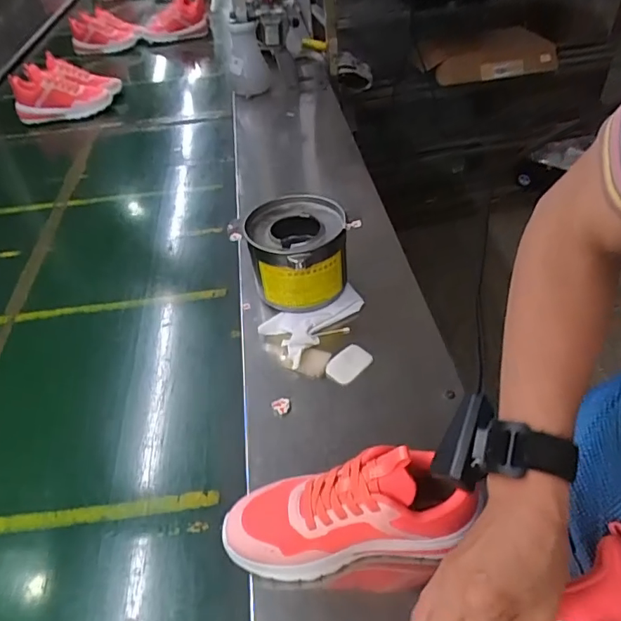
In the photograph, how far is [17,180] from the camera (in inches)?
53.64

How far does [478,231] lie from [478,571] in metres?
1.70

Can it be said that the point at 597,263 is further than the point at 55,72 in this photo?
No

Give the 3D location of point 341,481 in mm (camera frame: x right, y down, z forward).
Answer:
(27, 150, 433)

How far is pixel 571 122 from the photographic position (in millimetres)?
1785

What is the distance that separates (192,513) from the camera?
53.8 cm

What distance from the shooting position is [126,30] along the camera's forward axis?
5.784ft

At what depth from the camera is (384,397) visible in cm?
60.6

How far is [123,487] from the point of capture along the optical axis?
0.65 m

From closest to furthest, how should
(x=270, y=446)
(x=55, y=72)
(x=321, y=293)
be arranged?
(x=270, y=446) → (x=321, y=293) → (x=55, y=72)

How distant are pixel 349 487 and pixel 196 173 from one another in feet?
2.76

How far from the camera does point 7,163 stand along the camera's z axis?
1331mm

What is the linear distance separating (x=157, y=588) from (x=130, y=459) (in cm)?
21.5

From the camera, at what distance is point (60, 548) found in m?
0.52

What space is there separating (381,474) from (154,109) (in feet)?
4.51

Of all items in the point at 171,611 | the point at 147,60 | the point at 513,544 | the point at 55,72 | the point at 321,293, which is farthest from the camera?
the point at 147,60

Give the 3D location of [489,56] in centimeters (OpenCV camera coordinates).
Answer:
(58.4, -83.0, 160.9)

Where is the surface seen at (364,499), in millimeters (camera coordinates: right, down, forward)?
(45, 156, 407)

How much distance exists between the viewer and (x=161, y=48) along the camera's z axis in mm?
1814

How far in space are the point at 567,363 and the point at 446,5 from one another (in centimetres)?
145.9

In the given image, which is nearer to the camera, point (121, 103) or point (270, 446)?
point (270, 446)

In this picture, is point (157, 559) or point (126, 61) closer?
point (157, 559)

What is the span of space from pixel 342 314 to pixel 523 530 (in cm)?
41.9
